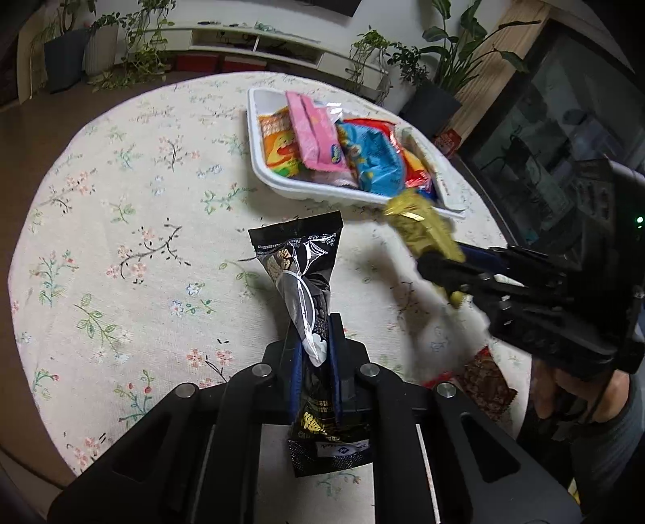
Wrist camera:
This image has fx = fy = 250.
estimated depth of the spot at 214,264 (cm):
15.6
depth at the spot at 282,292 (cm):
11.6
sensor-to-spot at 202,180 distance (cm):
19.0
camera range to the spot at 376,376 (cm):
7.6
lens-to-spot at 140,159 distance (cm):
17.6
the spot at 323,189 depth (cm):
18.3
